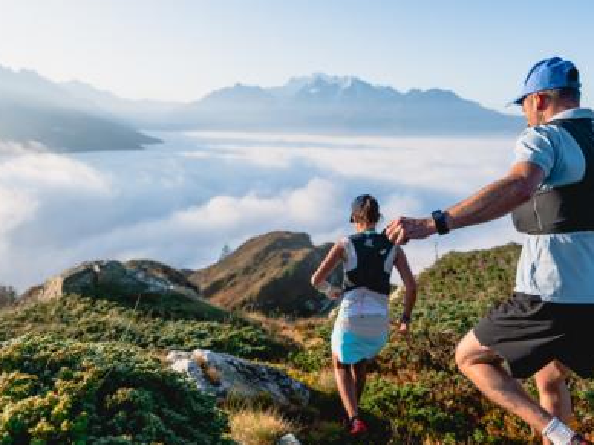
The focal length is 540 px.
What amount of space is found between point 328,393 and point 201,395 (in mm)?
4283

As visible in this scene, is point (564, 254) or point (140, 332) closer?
point (564, 254)

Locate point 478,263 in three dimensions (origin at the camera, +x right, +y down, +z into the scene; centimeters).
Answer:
(585, 136, 1711)

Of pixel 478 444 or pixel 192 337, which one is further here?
pixel 192 337

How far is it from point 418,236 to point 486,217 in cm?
42

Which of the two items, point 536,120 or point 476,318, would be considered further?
point 476,318

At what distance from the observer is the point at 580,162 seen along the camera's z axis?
3560 mm

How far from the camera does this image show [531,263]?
152 inches

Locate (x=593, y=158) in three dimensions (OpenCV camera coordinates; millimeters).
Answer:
(2036, -436, 3662)

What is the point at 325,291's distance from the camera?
6.22 m

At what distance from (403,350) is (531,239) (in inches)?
221

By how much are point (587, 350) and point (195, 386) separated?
2.99 meters

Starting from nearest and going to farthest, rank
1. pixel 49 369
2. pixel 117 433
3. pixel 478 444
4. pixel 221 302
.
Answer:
pixel 117 433
pixel 49 369
pixel 478 444
pixel 221 302

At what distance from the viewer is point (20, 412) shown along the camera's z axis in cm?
295

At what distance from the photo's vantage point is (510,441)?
20.5 feet

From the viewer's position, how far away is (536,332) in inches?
152

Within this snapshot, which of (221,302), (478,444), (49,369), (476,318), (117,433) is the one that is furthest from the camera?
(221,302)

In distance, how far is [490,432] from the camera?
6.41 m

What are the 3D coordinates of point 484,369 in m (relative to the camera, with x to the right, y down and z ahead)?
(1.58, 1.24, 4.44)

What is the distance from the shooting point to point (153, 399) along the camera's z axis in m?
3.69

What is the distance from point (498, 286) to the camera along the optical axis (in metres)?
14.0

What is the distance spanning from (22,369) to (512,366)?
353 centimetres

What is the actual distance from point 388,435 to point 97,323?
325 inches
